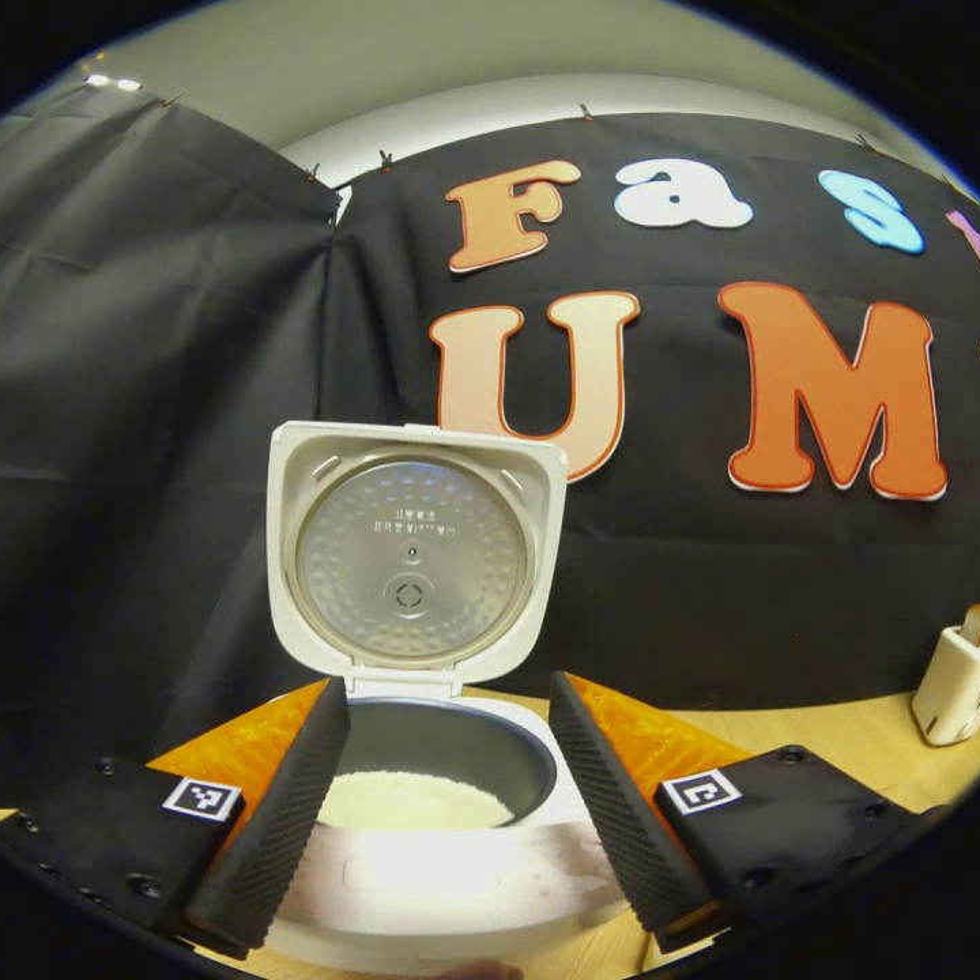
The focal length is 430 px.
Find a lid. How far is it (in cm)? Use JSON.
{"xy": [414, 508], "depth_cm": 34.8}
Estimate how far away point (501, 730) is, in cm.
29.9
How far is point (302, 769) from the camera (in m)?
0.09
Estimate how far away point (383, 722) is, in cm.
32.7
